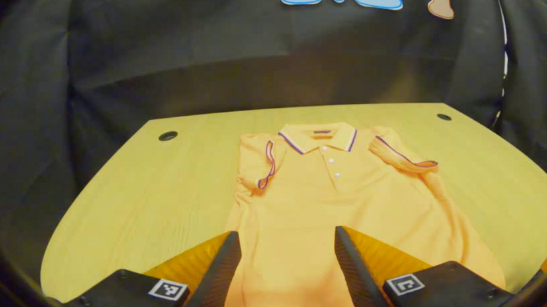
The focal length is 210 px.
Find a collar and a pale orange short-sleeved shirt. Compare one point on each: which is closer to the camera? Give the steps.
Collar: pixel (298, 134), depth ≈ 49.2 cm
Pale orange short-sleeved shirt: pixel (327, 174), depth ≈ 37.2 cm
Depths: 37.2 < 49.2
Answer: pale orange short-sleeved shirt
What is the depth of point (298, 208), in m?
0.302
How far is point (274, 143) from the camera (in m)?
0.451
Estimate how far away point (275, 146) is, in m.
0.456
